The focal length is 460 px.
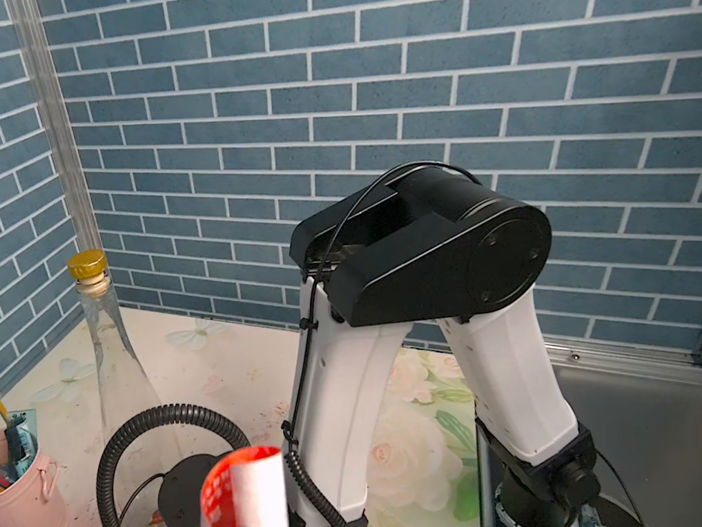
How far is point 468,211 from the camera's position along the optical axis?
0.285m

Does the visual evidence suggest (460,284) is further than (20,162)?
No

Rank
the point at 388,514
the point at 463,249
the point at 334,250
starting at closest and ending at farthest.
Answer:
the point at 463,249 < the point at 334,250 < the point at 388,514

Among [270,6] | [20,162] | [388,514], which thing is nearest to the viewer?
[388,514]

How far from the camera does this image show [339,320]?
28.7cm

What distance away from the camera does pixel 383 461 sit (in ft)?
1.979

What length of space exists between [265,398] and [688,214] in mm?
584

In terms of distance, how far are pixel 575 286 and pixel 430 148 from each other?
0.280 metres

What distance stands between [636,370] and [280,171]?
0.575m

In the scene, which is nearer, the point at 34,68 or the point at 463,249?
the point at 463,249

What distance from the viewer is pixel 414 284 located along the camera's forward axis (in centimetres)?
26.8

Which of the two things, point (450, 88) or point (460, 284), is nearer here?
point (460, 284)

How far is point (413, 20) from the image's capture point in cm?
62.9

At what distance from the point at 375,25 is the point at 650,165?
0.371 m

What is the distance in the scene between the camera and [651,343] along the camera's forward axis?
0.791 meters

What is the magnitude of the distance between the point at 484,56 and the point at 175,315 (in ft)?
2.069

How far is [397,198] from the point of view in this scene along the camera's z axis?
32.1cm

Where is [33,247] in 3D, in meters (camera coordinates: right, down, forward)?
(-0.580, -0.027, 0.737)

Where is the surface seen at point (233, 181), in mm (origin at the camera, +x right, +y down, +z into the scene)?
(-202, -127, 764)

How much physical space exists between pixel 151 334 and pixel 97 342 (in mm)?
477

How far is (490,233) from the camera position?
278 mm

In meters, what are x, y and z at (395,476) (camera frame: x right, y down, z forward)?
(0.046, 0.241, 0.587)

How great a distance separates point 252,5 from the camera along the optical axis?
2.083 ft
